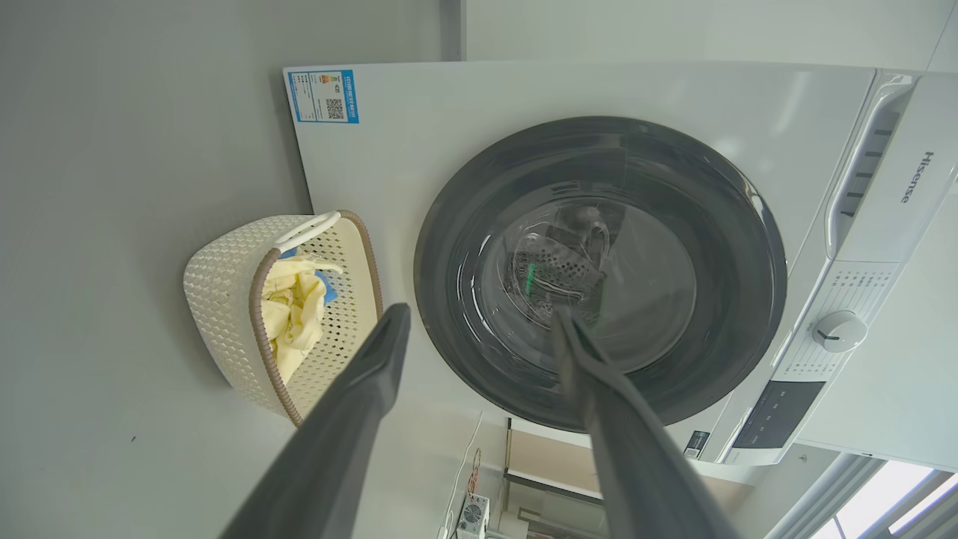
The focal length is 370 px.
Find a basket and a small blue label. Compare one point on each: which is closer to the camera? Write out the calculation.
Basket: pixel (224, 275), depth ≈ 39.2 cm
Small blue label: pixel (320, 88), depth ≈ 49.2 cm
Depths: 39.2 < 49.2
Closer: basket
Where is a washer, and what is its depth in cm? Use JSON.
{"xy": [633, 192], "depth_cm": 44.2}
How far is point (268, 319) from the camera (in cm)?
44.6
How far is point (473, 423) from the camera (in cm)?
227.0
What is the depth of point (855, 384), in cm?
53.4
